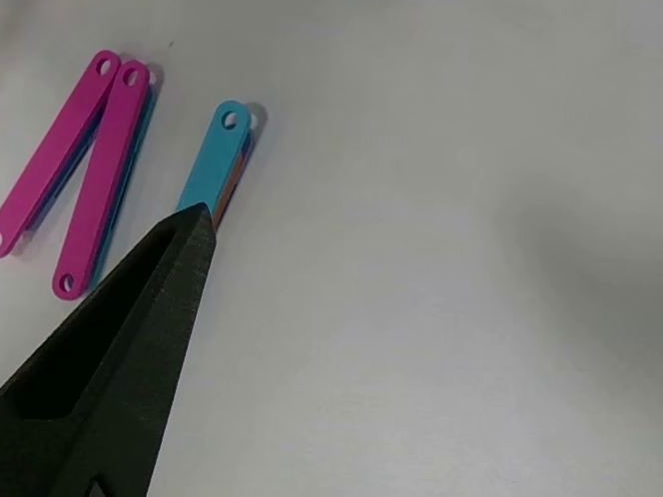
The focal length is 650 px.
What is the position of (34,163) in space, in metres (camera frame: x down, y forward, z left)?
(-0.046, 0.374, 0.159)

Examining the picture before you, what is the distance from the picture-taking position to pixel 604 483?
0.781ft

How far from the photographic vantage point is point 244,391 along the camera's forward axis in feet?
1.02

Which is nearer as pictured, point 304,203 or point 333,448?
point 333,448

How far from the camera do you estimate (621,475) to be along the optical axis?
0.775 ft

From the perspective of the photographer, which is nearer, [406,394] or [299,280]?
[406,394]

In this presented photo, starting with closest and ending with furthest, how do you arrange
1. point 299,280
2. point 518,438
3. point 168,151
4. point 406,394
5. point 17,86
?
point 518,438 → point 406,394 → point 299,280 → point 168,151 → point 17,86

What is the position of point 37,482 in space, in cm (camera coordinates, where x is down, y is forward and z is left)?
(2.5, 7.3, 3.1)

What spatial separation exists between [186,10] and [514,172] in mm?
205

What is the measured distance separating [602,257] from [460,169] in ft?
0.24

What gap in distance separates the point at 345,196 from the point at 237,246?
6.1 centimetres

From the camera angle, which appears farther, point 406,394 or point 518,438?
point 406,394

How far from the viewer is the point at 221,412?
313 mm

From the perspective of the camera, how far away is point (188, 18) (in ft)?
1.19

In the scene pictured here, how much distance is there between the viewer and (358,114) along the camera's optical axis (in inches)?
12.18

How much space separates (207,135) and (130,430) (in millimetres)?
250

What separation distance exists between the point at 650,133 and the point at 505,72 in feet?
0.23

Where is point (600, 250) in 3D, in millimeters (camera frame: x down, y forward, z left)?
(1, 253, -109)

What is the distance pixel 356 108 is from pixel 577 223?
0.12 m

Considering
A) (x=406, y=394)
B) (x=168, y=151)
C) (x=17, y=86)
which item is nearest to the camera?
(x=406, y=394)

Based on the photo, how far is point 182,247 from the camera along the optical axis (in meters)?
0.11

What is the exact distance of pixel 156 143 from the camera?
356 millimetres

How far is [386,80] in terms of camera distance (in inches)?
12.05
